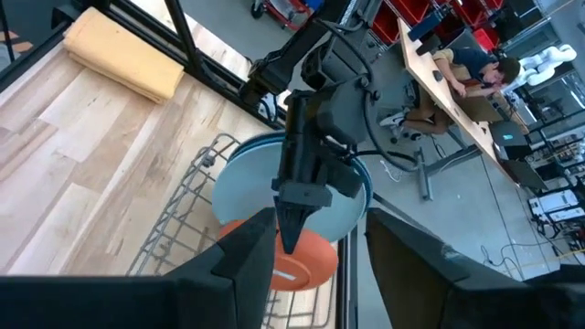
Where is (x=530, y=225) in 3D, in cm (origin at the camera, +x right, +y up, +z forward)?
(391.8, -99.4, 485.6)

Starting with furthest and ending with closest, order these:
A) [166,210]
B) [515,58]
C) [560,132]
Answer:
[560,132] → [515,58] → [166,210]

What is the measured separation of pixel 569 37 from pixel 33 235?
17.957 feet

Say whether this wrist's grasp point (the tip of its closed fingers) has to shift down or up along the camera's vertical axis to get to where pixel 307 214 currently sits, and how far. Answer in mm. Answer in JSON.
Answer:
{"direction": "down", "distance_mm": 44}

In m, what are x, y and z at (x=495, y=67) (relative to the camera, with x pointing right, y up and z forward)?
(1.606, 0.781, 2.334)

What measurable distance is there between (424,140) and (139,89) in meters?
3.47

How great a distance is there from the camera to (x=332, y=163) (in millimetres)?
386

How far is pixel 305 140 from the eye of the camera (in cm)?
36.9

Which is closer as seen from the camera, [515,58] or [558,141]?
[515,58]

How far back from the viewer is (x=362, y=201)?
0.50 m

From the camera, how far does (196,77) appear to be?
68.8 cm

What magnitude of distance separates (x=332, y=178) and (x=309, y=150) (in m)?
0.05

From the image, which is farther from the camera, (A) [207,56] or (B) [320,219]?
(A) [207,56]

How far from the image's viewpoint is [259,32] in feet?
7.64

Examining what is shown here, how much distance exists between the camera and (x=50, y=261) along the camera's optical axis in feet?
1.29

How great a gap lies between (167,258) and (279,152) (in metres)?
0.26

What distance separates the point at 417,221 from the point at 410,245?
2807 mm

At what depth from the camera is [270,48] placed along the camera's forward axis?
2340 mm

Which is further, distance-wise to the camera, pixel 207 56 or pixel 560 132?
pixel 560 132

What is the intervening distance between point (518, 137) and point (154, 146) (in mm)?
3159

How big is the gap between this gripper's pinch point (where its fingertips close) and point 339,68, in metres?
0.30

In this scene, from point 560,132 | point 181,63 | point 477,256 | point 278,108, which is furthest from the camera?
point 560,132

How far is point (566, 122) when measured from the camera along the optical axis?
4.15m

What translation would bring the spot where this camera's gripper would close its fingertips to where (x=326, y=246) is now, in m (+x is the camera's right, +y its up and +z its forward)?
(0.037, -0.098, 0.318)

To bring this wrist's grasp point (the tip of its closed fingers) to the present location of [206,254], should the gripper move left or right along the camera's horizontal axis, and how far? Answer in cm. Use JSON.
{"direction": "left", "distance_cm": 3.1}

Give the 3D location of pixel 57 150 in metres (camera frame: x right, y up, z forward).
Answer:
(-0.365, 0.023, 0.451)

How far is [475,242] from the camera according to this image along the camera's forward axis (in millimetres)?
3219
